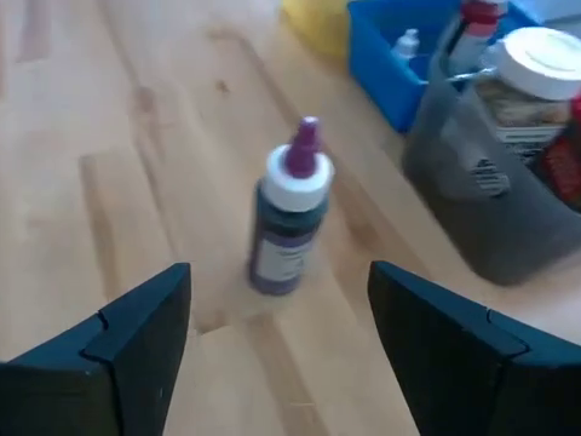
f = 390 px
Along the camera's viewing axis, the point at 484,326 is 7.2cm out.
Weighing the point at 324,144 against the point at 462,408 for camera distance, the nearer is the point at 462,408.
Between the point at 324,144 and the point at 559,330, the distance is 19.3cm.
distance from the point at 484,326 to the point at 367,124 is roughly 27.9cm
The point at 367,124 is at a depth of 33.2cm.
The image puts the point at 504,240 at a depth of 23.3cm.
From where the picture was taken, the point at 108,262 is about 23.0cm away.
